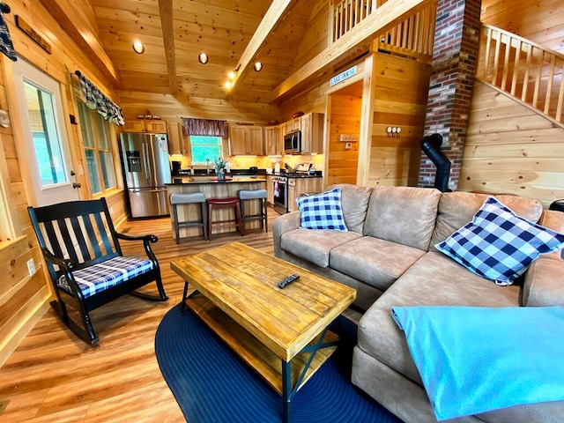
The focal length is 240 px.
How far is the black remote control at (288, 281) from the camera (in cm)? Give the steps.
Opposite edges: (278, 287), (298, 274)
True size across the line of sight ≈ 15.2 cm
Apparent size = √((298 − 278)² + (287 − 274)²) = 24 px
Distance from the camera = focal length × true size ÷ apparent size = 240 × 15.2 ÷ 24 = 152.0 cm
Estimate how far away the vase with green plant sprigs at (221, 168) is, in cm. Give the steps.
Opposite edges: (220, 157), (220, 180)
True size across the line of sight ≈ 39.5 cm
Apparent size = 180 − 157 = 23 px
Distance from the camera = focal length × true size ÷ apparent size = 240 × 39.5 ÷ 23 = 412.2 cm
